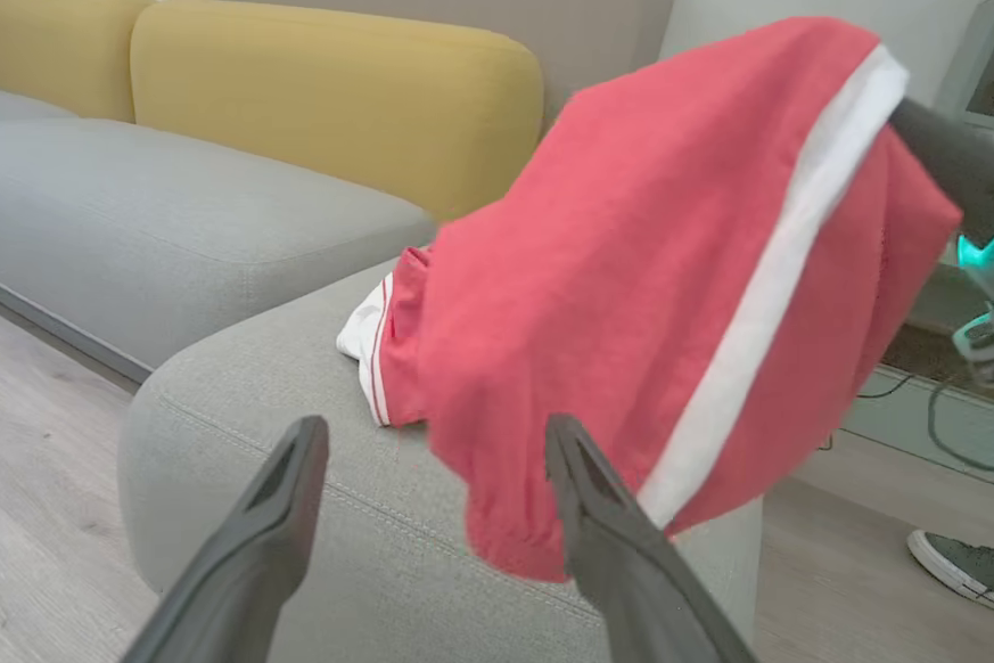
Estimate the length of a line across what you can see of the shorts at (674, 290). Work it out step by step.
True span: about 16.4 cm
Endpoints: (458, 474), (894, 104)
Span in the image = sqrt((894 - 458)^2 + (474 - 104)^2) = 572 px
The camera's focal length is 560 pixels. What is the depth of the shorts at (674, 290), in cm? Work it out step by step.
Distance from the camera = focal length * true span / span in the image = 560 * 16.4 / 572 = 16.1 cm
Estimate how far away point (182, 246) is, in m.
0.827
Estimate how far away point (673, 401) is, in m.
0.157
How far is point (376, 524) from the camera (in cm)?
39.6
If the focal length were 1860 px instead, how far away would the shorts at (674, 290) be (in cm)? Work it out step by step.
Distance from the camera = focal length * true span / span in the image = 1860 * 16.4 / 572 = 53.3 cm
